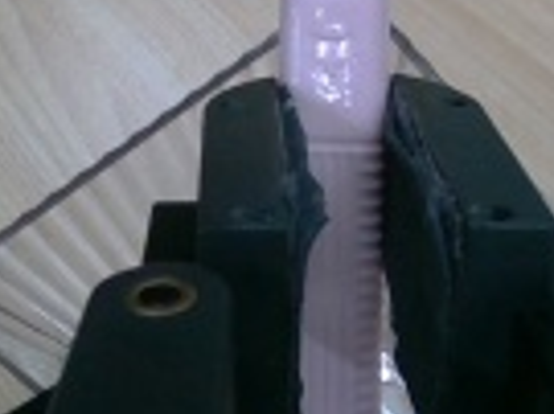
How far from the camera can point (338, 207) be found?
0.10 m

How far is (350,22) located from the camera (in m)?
0.09

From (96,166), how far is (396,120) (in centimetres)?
19.4

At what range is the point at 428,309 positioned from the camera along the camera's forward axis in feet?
0.28

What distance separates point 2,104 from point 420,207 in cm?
22.8

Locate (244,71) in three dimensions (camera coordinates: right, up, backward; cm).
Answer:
(-1.1, 4.4, -28.6)

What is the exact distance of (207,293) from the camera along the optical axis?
72mm

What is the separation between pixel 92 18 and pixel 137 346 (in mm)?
247

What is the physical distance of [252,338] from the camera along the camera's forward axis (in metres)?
0.08

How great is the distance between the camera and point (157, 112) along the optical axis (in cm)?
28.2

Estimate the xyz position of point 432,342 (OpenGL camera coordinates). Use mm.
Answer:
(14, -12, -84)

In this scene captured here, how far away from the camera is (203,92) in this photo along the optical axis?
0.937 ft

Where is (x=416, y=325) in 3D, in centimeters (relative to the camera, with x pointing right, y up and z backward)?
(1.3, -1.1, -8.8)

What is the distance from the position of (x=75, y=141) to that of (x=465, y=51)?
0.418 feet

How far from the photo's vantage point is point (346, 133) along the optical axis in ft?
0.32

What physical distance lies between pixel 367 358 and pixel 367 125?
0.084 ft

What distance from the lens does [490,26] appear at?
0.931 ft
